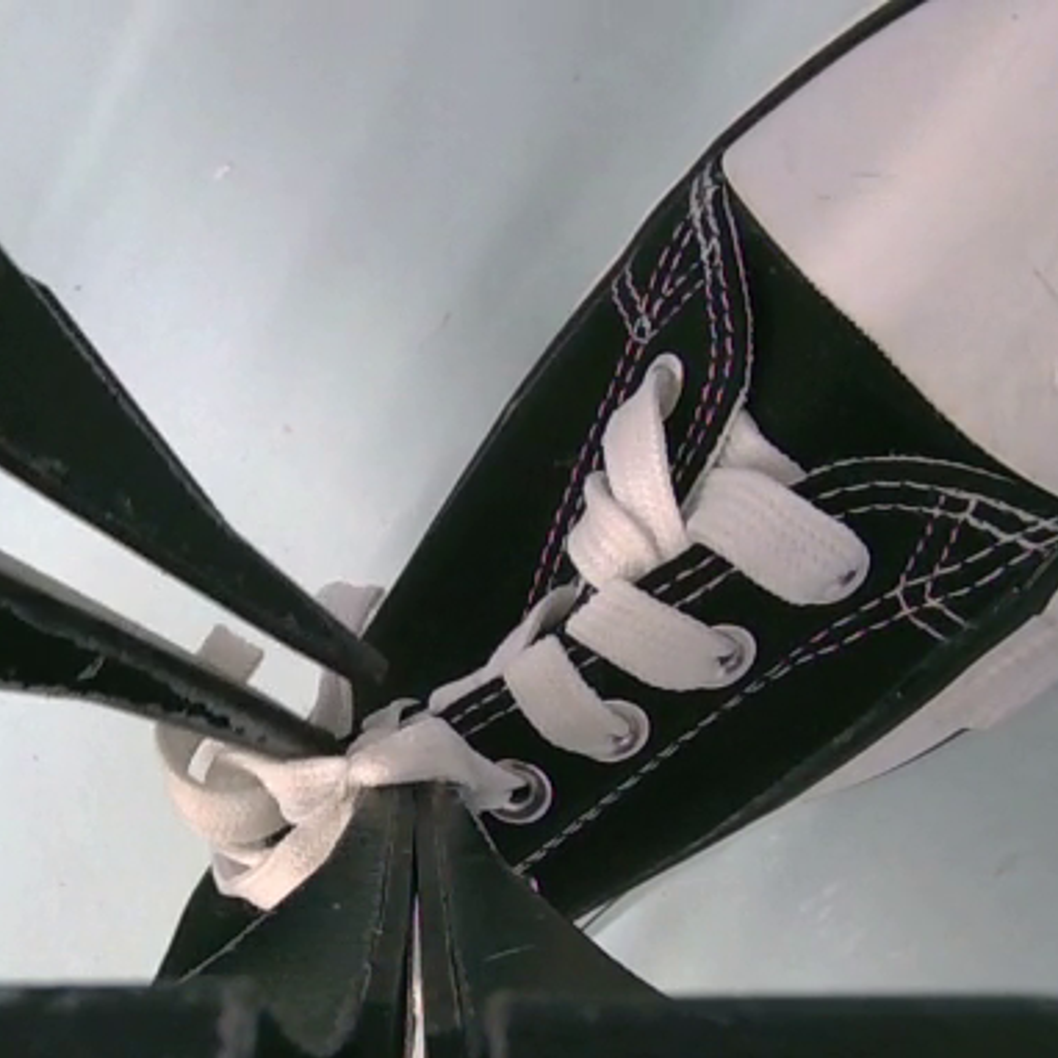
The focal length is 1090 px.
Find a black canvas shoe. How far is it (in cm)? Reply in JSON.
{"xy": [931, 375], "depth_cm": 12.1}
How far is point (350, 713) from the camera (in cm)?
16.4
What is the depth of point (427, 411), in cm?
22.9
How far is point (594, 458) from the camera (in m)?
0.161
